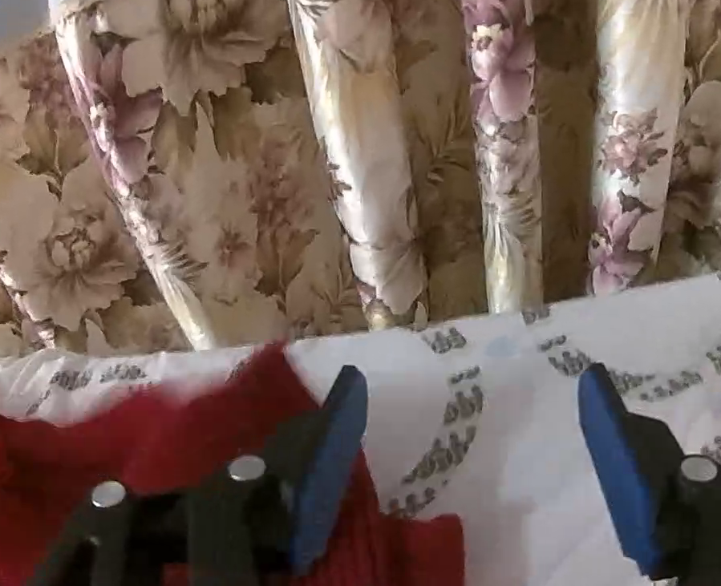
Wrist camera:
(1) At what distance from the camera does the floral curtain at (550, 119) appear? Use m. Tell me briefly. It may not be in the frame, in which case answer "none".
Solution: Looks like 0.379 m.
